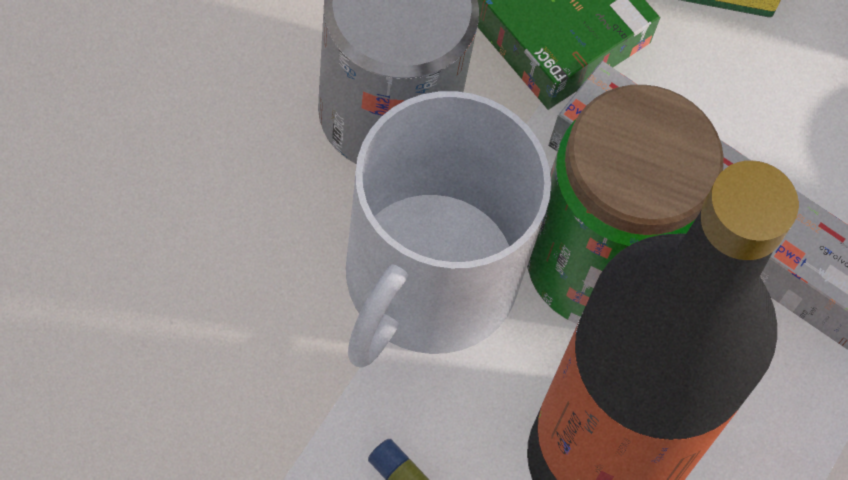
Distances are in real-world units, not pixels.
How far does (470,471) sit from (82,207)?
0.783 ft

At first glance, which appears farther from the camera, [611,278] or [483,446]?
[483,446]

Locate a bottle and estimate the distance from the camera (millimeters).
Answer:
(669, 341), 678 millimeters

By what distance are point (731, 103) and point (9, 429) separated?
1.359 feet

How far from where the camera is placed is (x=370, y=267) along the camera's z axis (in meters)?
0.842

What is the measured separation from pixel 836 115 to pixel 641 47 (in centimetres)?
11.1

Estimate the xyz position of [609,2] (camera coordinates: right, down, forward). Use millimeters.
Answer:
(99, -126, 956)

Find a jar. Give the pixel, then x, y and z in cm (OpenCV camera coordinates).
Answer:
[620,187], at (8.7, -2.3, 80.0)

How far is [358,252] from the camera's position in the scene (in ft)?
2.788

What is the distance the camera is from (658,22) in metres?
0.961

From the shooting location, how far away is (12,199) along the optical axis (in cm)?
91.6

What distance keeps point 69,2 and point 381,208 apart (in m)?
0.206

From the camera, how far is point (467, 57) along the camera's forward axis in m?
0.863

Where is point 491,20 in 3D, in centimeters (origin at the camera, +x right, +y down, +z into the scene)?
(3.6, -11.7, 95.6)

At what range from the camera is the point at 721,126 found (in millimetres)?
965

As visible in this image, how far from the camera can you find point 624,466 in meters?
0.774

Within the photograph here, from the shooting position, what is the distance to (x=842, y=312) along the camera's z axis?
2.927 feet

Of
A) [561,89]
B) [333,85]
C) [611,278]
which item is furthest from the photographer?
[561,89]
